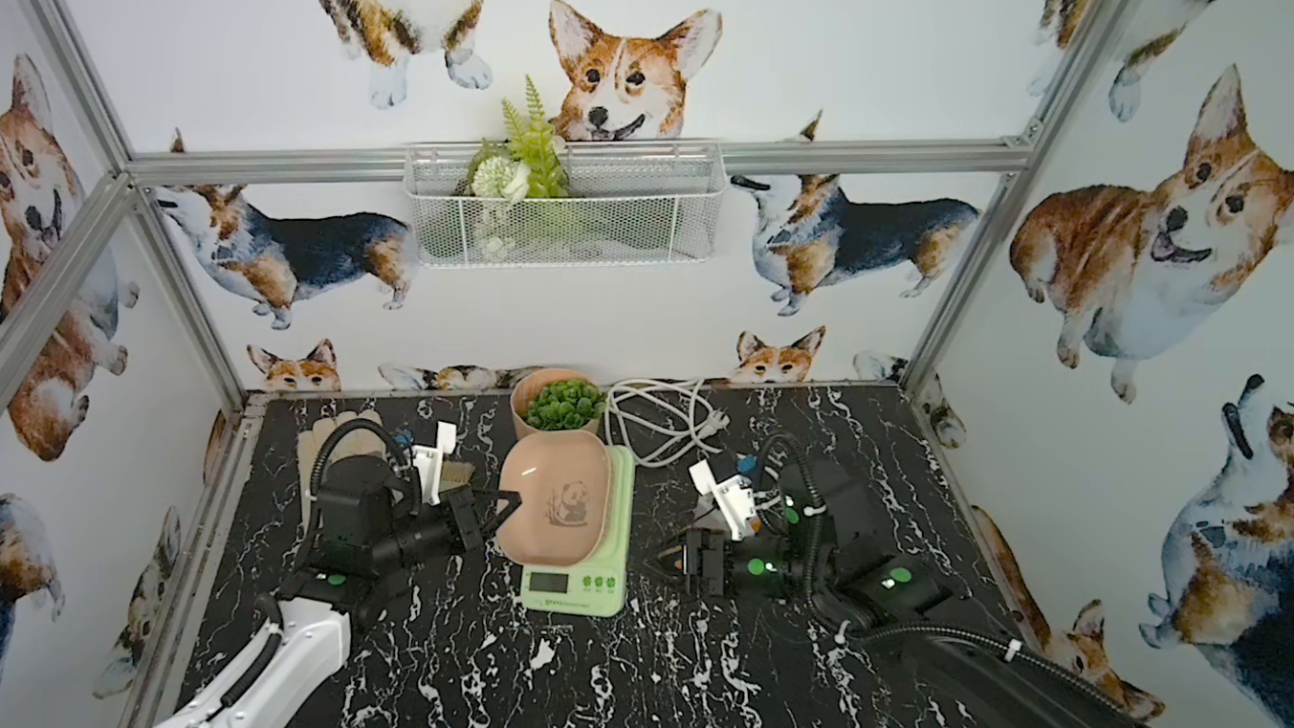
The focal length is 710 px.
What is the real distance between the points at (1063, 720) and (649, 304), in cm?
82.2
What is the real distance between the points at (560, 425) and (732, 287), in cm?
37.0
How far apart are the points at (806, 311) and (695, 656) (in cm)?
59.5
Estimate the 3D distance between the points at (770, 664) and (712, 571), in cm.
33.2
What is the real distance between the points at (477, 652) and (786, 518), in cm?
48.3
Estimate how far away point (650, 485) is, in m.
1.118
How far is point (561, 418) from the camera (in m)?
1.018
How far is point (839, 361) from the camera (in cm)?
125.8
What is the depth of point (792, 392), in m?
1.249
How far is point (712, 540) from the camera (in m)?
0.677
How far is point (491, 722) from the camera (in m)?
0.881
